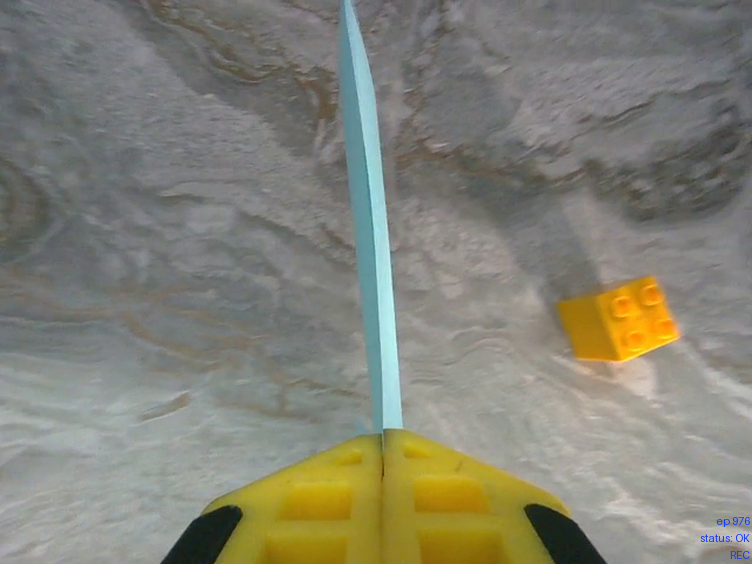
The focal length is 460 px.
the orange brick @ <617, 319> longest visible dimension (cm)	4.8
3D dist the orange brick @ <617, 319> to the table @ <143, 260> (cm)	22.4
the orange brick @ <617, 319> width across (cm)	3.3
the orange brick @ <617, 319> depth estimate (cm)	20.6
